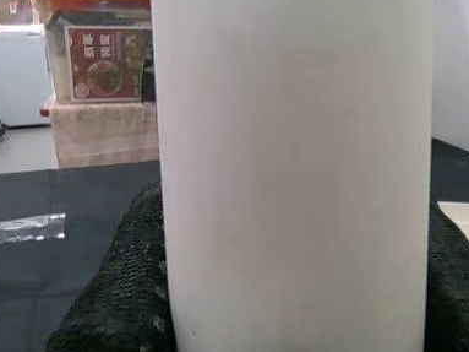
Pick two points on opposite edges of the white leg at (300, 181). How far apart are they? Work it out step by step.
Real span ≈ 3.3 cm
Edges: (162, 181), (429, 181)
Span in the image = 429 − 162 = 267 px
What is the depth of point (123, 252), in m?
0.068
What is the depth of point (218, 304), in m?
0.056
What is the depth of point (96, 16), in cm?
112.6
